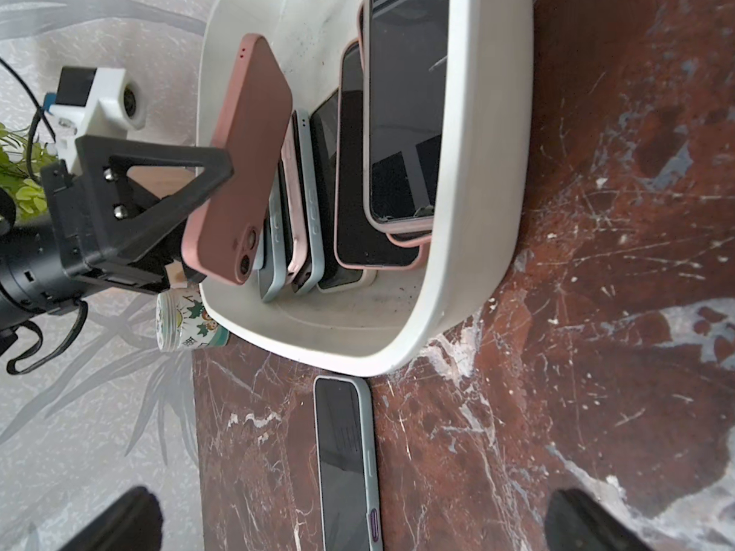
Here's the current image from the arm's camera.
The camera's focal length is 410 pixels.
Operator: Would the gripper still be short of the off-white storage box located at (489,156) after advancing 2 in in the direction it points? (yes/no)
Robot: yes
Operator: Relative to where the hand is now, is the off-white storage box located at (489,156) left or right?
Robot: My answer: right.
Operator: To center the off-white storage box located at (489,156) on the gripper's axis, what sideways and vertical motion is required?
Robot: It's 2.0 in to the right and 2.2 in up in the gripper's frame.
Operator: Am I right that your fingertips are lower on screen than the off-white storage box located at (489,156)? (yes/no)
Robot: Yes.
